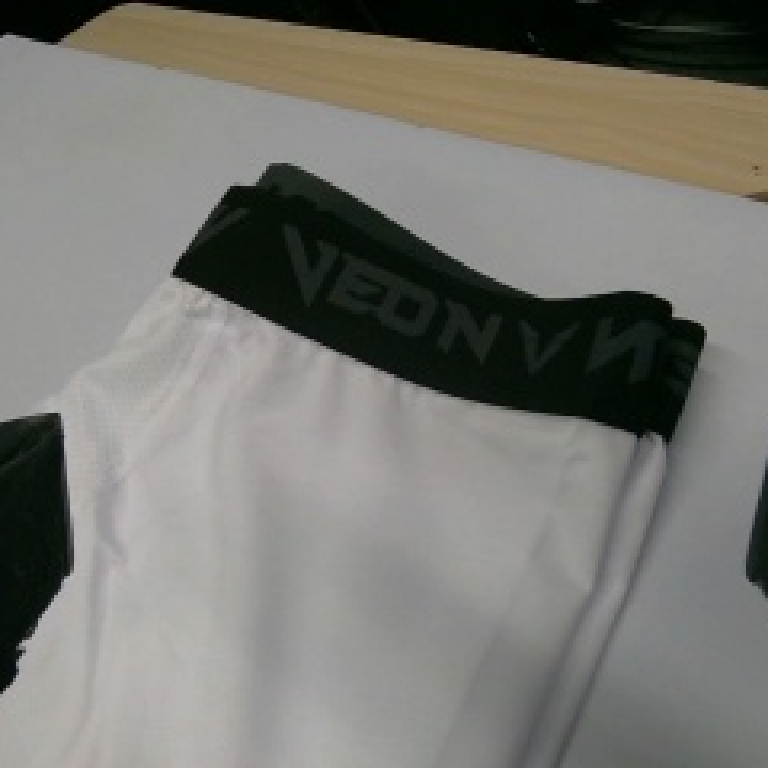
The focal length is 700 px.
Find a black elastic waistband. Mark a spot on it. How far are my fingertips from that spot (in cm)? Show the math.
Where the fingertips would meet: at (393, 424), depth ≈ 11.2 cm
Black elastic waistband: at (299, 254), depth ≈ 20.3 cm
Forward = object depth - fingertip depth = 20.3 - 11.2 = 9.1 cm
Right of the fingertips ≈ -2.0 cm
Down from the fingertips ≈ -4.4 cm
Straight-line distance = √(forward² + right² + down²) = √(9.1² + (-2.0)² + (-4.4)²) = 10.3 cm
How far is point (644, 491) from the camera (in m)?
0.17
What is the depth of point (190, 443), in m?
0.22
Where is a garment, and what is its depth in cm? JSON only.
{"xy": [369, 430], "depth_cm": 20.2}
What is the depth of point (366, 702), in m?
0.16
